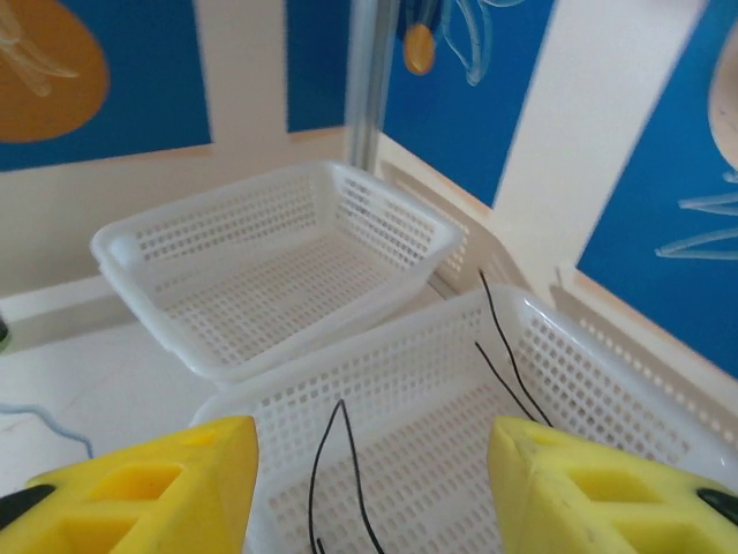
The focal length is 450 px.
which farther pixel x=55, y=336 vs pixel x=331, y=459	Pixel x=55, y=336
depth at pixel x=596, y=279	45.3 cm
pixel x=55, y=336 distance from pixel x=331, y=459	33.6 cm
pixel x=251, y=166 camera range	66.5 cm
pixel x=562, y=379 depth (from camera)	43.9 cm
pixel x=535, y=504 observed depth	7.0 cm
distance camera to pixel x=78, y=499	6.2 cm
